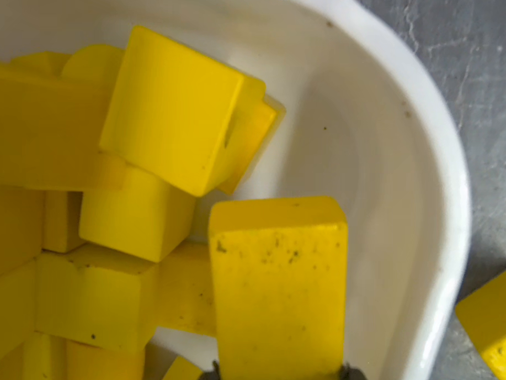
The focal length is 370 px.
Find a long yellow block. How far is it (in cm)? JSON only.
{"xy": [279, 290], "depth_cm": 7.6}
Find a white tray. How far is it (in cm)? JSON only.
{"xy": [429, 131], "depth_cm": 7.4}
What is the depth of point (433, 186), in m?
0.079
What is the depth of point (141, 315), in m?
0.129
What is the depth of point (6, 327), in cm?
12.4
